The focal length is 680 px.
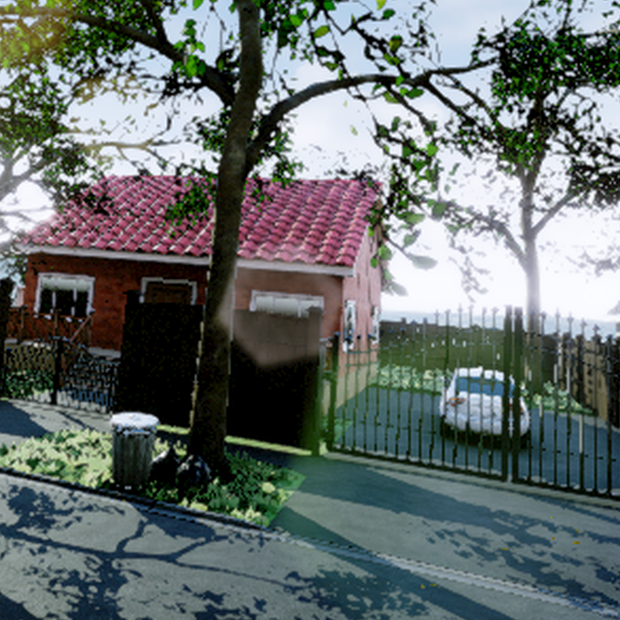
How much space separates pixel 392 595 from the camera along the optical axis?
24.8 ft

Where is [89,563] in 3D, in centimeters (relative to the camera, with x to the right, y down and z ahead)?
(-227, 251, 702)

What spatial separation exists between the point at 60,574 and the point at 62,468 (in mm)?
3835

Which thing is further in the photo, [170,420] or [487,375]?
[487,375]

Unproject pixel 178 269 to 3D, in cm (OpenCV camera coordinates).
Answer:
(-392, -122, 1953)

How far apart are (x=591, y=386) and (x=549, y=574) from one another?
17.7 metres

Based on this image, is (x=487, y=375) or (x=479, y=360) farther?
(x=479, y=360)

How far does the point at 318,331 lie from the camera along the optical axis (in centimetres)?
1303

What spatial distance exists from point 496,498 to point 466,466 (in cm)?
100

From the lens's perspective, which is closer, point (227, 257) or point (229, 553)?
point (229, 553)

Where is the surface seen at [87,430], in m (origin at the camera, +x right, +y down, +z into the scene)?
(-4.06, 2.13, 12.15)

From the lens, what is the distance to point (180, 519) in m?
8.92

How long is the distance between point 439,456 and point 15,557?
9.09 m

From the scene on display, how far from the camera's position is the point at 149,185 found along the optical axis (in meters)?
23.9

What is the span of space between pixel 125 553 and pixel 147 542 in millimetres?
426

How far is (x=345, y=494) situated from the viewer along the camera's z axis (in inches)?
427

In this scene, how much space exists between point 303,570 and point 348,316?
12.5 m

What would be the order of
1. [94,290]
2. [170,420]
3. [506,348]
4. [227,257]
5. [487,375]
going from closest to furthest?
[227,257] < [506,348] < [170,420] < [487,375] < [94,290]

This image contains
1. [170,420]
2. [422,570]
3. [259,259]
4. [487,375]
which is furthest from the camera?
[259,259]

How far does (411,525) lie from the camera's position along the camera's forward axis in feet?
32.3

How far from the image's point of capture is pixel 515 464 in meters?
12.6

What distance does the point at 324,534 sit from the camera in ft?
30.0

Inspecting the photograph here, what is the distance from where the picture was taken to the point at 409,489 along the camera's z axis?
37.9 feet
